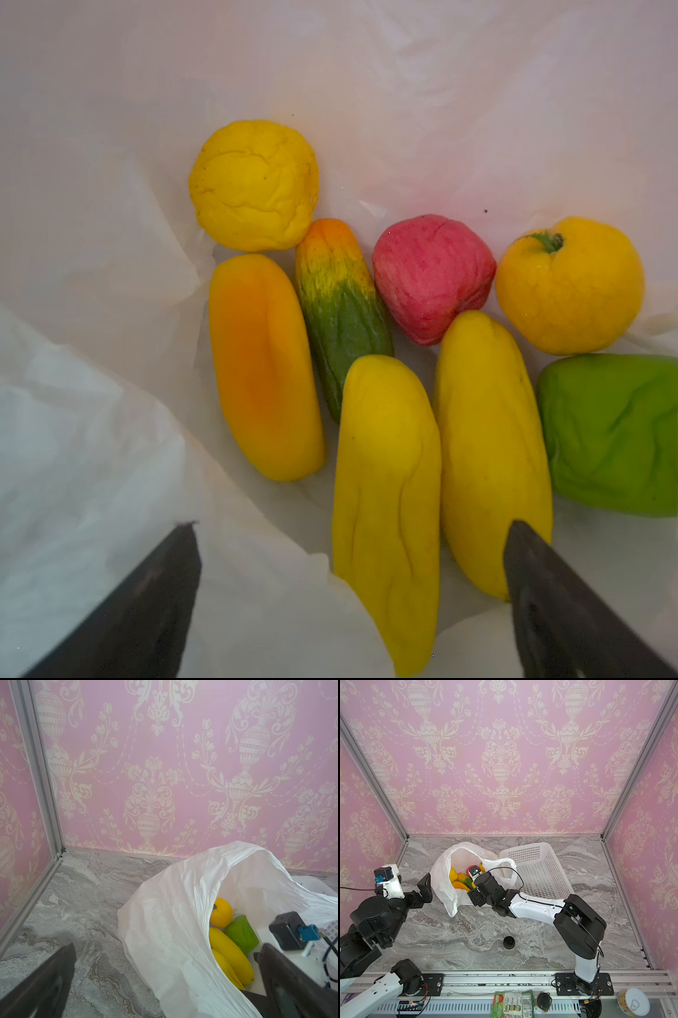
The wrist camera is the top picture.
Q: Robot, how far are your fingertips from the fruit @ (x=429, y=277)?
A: about 13.8 centimeters
